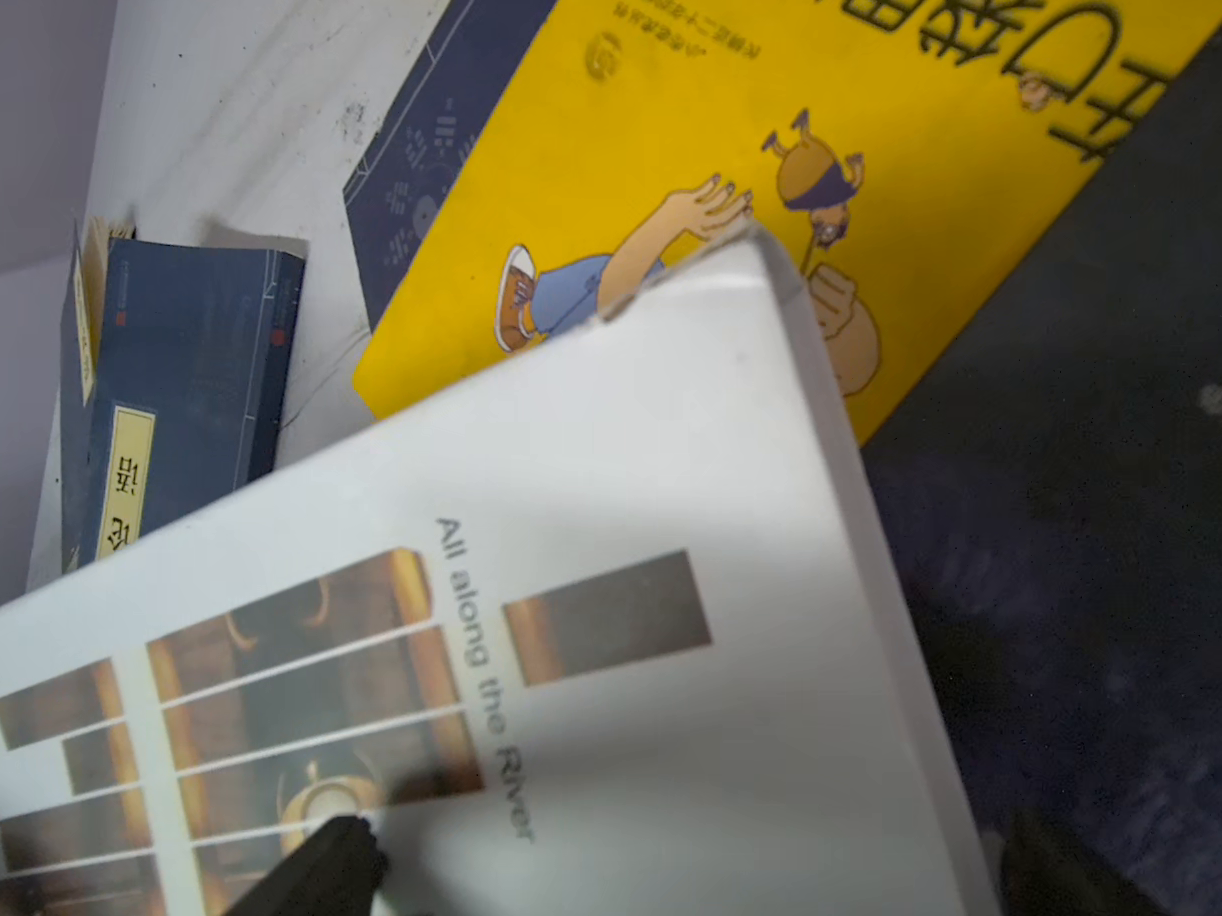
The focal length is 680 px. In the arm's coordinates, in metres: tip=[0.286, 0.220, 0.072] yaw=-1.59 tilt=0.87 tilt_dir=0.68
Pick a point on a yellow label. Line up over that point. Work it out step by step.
Yellow label: at (133, 425)
Where the gripper would land: (672, 844)
Error right in the image: about -0.353 m
Error up in the image: about 0.104 m
Image right, in the arm's axes = (cos(yaw), sin(yaw)) = (cos(-1.59), sin(-1.59)) = (-0.019, -1.000)
Image up, in the arm's axes = (-sin(yaw), cos(yaw)) = (1.000, -0.019)
Move = error right * image right + error up * image up = -0.353 * (-0.019, -1.000) + 0.104 * (1.000, -0.019) = (0.111, 0.351) m
New position = tip + move = (0.286, 0.220) + (0.111, 0.351) = (0.397, 0.571) m
Length of the move = sqrt(0.111^2 + 0.351^2) = 0.368 m
Lined up to begin with (within 0.02 m)? 0.368 >= 0.02, so no
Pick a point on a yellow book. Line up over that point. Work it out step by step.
Yellow book: at (866, 63)
Where the gripper would land: (672, 844)
Error right in the image: about 0.023 m
Error up in the image: about 0.121 m
Image right, in the arm's axes = (cos(yaw), sin(yaw)) = (cos(-1.59), sin(-1.59)) = (-0.019, -1.000)
Image up, in the arm's axes = (-sin(yaw), cos(yaw)) = (1.000, -0.019)
Move = error right * image right + error up * image up = 0.023 * (-0.019, -1.000) + 0.121 * (1.000, -0.019) = (0.121, -0.025) m
New position = tip + move = (0.286, 0.220) + (0.121, -0.025) = (0.407, 0.195) m
Length of the move = sqrt(0.121^2 + (-0.025)^2) = 0.124 m
Lined up to begin with (within 0.02 m)? 0.124 >= 0.02, so no
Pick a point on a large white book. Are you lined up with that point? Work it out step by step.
Large white book: at (540, 630)
Where the gripper would land: (672, 844)
Error right in the image: about -0.004 m
Error up in the image: about 0.029 m
Image right, in the arm's axes = (cos(yaw), sin(yaw)) = (cos(-1.59), sin(-1.59)) = (-0.019, -1.000)
Image up, in the arm's axes = (-sin(yaw), cos(yaw)) = (1.000, -0.019)
Move = error right * image right + error up * image up = -0.004 * (-0.019, -1.000) + 0.029 * (1.000, -0.019) = (0.029, 0.003) m
New position = tip + move = (0.286, 0.220) + (0.029, 0.003) = (0.315, 0.223) m
Length of the move = sqrt(0.029^2 + 0.003^2) = 0.029 m
Lined up (within 0.02 m)? 0.029 >= 0.02, so no
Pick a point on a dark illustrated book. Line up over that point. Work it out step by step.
Dark illustrated book: at (200, 309)
Where the gripper would land: (672, 844)
Error right in the image: about -0.301 m
Error up in the image: about 0.150 m
Image right, in the arm's axes = (cos(yaw), sin(yaw)) = (cos(-1.59), sin(-1.59)) = (-0.019, -1.000)
Image up, in the arm's axes = (-sin(yaw), cos(yaw)) = (1.000, -0.019)
Move = error right * image right + error up * image up = -0.301 * (-0.019, -1.000) + 0.150 * (1.000, -0.019) = (0.156, 0.298) m
New position = tip + move = (0.286, 0.220) + (0.156, 0.298) = (0.442, 0.518) m
Length of the move = sqrt(0.156^2 + 0.298^2) = 0.336 m
Lined up to begin with (within 0.02 m)? 0.336 >= 0.02, so no
